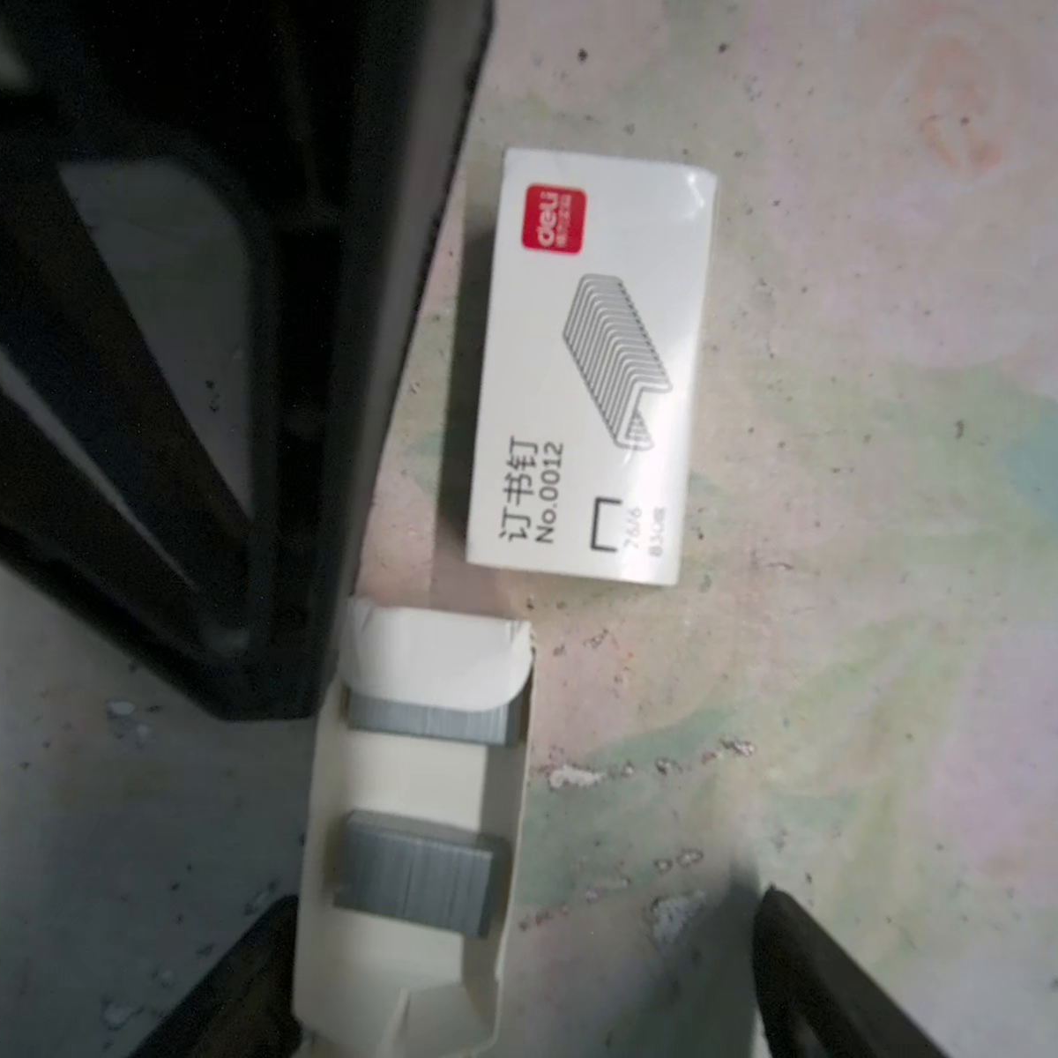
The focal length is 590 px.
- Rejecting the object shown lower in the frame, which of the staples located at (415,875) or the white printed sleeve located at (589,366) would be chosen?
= the white printed sleeve
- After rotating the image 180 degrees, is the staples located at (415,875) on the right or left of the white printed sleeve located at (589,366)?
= right
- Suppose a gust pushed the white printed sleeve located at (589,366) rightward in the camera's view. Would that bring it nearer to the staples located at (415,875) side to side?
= no
